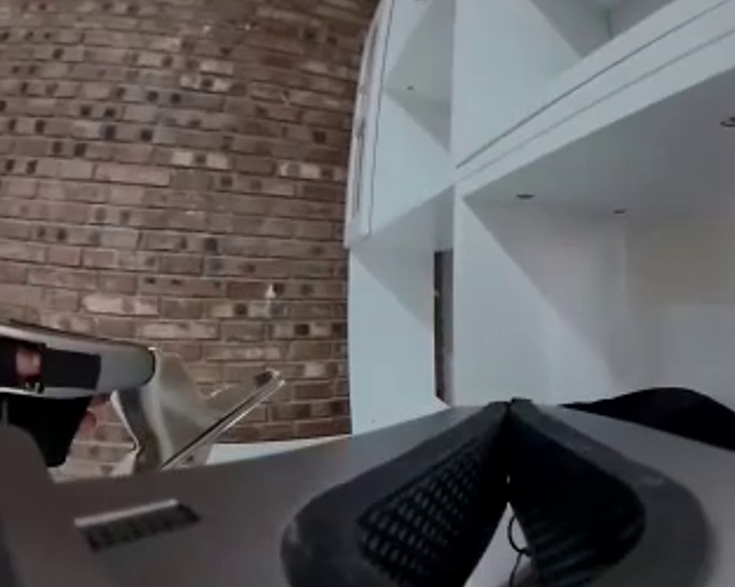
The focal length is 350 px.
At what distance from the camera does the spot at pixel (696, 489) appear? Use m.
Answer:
0.047 m
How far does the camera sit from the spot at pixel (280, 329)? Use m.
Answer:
1.081 m
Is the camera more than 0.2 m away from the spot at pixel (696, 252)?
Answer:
Yes
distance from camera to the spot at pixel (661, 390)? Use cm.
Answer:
26.7 cm
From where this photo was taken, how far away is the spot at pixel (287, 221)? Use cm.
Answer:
107.3 cm
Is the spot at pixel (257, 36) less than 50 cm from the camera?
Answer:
No
